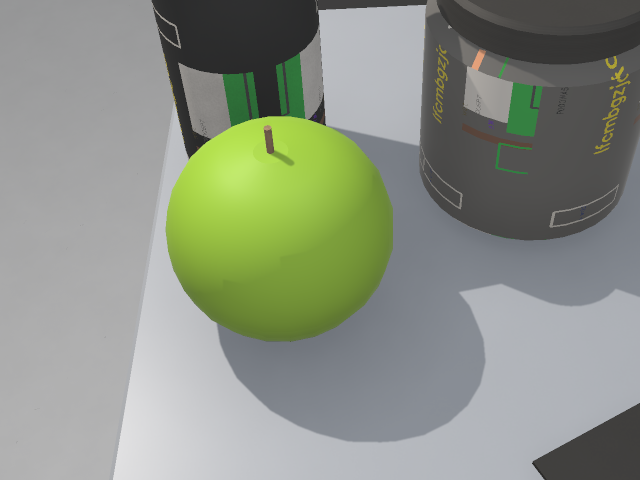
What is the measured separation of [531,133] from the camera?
303 millimetres

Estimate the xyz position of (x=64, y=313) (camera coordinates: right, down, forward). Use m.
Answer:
(-0.395, 0.114, 1.329)

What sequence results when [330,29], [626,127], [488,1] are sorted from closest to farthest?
[488,1]
[626,127]
[330,29]

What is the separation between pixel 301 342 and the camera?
12.74 inches

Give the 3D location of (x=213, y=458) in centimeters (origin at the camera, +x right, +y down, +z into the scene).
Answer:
(-3.6, 7.5, 29.4)

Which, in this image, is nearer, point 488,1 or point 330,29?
point 488,1

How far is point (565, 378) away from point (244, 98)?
15.7 centimetres

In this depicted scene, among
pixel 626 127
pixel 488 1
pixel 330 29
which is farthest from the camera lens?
pixel 330 29

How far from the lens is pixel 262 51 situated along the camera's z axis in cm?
31.3

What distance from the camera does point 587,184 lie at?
32.4 cm

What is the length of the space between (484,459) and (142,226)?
1212 mm

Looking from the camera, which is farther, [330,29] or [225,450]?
[330,29]

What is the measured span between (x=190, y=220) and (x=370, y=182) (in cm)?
6.2

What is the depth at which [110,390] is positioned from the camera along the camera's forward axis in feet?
4.037

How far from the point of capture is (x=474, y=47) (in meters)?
0.296

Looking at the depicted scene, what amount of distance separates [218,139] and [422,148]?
9.9 centimetres

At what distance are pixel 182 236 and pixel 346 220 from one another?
55 millimetres

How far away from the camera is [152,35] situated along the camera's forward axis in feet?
5.946

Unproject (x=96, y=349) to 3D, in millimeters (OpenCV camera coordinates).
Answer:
(-333, 163, 1280)

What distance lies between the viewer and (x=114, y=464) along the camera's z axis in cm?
29.5

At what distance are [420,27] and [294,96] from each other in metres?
0.146

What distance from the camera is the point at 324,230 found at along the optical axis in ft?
0.900
